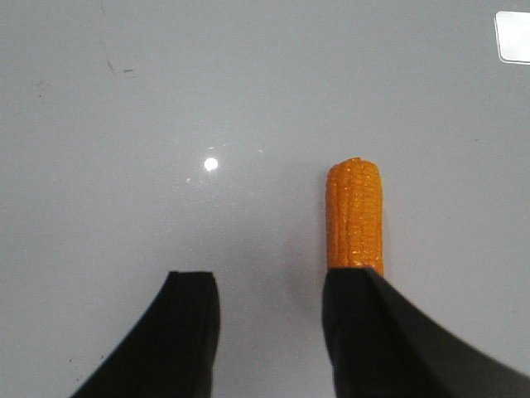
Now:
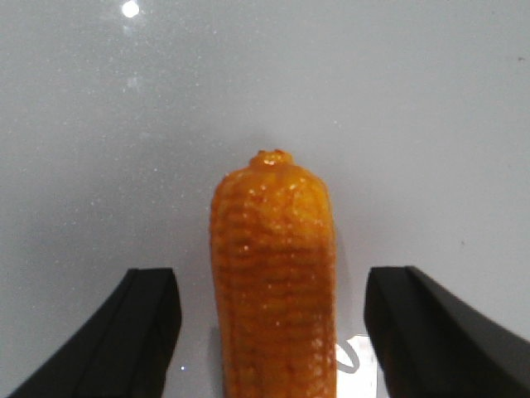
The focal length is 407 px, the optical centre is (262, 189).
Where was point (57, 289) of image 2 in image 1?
[249, 218]
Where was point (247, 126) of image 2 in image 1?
[340, 159]
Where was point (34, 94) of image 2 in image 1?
[247, 140]
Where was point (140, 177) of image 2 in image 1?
[290, 176]
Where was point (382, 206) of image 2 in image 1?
[406, 198]
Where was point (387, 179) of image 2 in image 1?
[408, 186]
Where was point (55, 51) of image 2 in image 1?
[258, 125]
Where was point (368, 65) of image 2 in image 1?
[399, 139]
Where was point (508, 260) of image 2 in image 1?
[472, 228]
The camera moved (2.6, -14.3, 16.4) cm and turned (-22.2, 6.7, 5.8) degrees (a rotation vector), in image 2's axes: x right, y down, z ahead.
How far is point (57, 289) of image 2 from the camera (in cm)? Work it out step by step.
Match in image 1: (249, 218)
Lens distortion: small
Corrected for the turn = (249, 218) rotated by (22.2, -6.7, -5.8) degrees = (193, 59)
Shift in y = 59 − 289 = -230 px
Pixels from centre = 59 − 189 = -130 px
Depth = (focal length × move down − pixels from centre × move ahead) ÷ shift = (407 × (-14.3) − (-130) × 16.4) ÷ (-230) = (-5820.1 − (-2132)) ÷ (-230) = -3688.1 ÷ (-230) = 16.0 cm
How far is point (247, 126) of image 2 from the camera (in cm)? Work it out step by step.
Match in image 1: (340, 159)
Lens distortion: small
Corrected for the turn = (340, 159) rotated by (22.2, -6.7, -5.8) degrees = (285, -18)
Shift in y = -18 − 126 = -144 px
Pixels from centre = -18 − 189 = -207 px
Depth = (focal length × move down − pixels from centre × move ahead) ÷ shift = (407 × (-14.3) − (-207) × 16.4) ÷ (-144) = (-5820.1 − (-3394.8)) ÷ (-144) = -2425.3 ÷ (-144) = 16.8 cm
